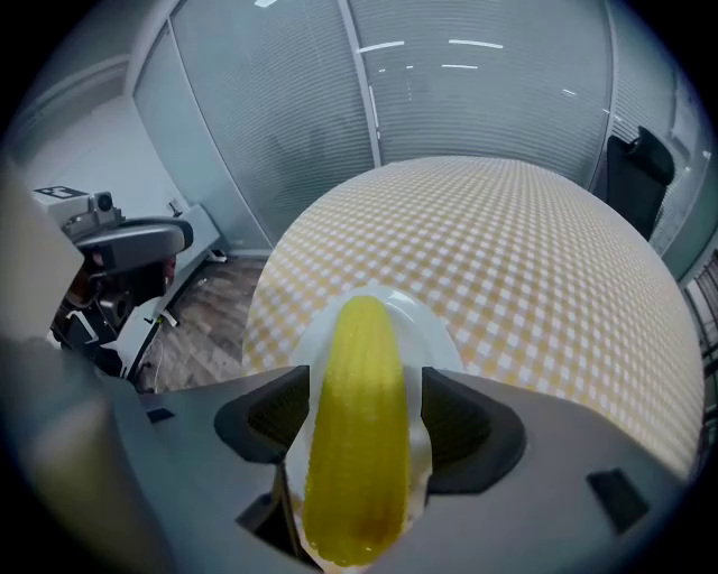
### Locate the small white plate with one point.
436,329

